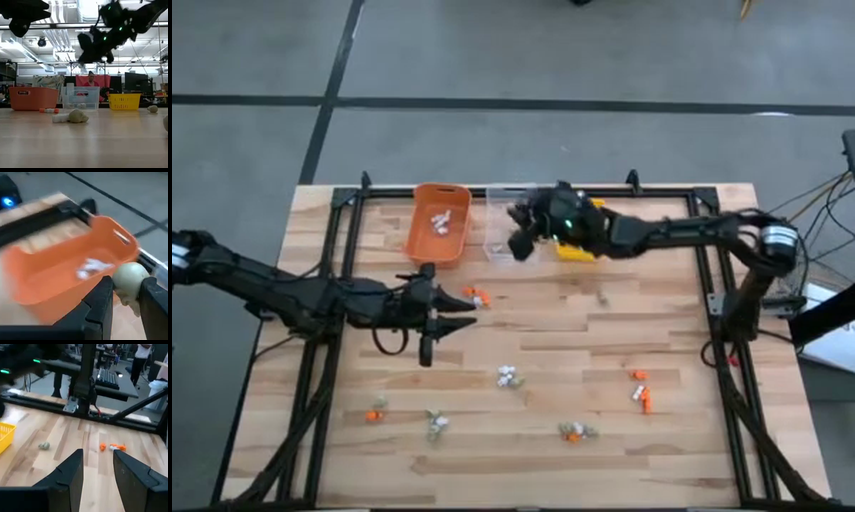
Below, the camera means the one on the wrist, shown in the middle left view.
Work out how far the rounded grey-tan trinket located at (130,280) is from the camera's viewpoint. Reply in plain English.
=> Along the camera's viewing axis, the rounded grey-tan trinket located at (130,280) is 10.2 centimetres out.
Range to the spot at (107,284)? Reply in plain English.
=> From the look of it, the spot at (107,284) is 9.2 centimetres from the camera.
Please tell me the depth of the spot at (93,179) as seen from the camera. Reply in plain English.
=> The spot at (93,179) has a depth from the camera of 306.6 centimetres.
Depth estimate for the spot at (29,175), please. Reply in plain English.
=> The distance between the lens and the spot at (29,175) is 335.1 centimetres.
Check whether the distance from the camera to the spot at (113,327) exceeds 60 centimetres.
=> No
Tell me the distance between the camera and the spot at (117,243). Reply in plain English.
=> The distance from the camera to the spot at (117,243) is 36.8 centimetres.
